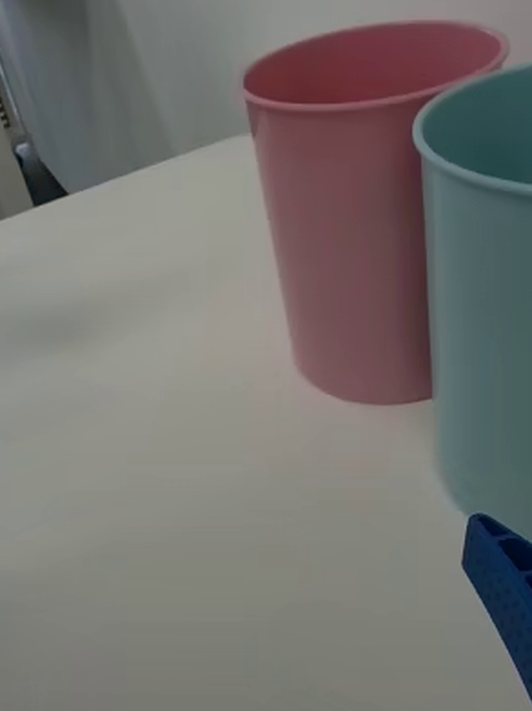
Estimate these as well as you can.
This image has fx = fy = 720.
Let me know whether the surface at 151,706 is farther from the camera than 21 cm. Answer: Yep.
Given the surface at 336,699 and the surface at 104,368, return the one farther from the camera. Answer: surface at 104,368
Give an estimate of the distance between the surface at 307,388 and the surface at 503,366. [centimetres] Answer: 22.2
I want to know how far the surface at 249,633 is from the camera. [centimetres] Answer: 39.4
